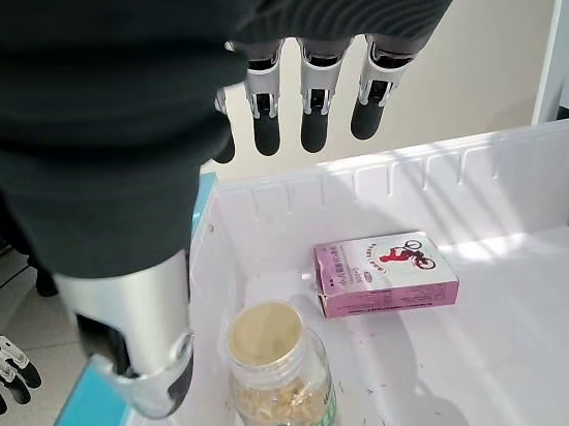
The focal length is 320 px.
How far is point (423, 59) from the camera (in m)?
0.49
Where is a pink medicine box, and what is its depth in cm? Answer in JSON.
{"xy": [385, 274], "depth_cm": 26.9}
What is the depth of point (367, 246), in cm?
30.3
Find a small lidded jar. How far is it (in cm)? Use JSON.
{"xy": [280, 381], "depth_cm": 14.7}
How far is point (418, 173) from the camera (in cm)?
28.7
